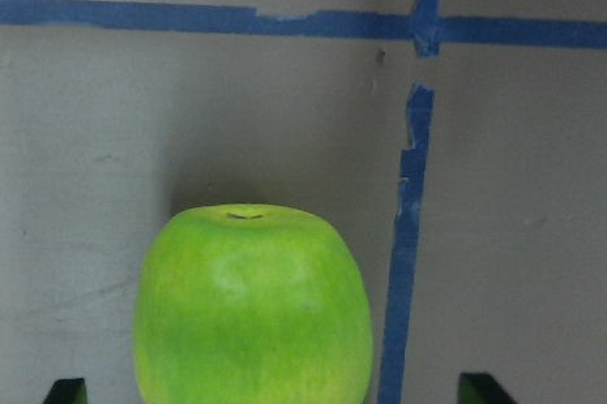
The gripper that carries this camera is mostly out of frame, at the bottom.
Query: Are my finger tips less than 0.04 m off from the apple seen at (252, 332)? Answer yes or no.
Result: Yes
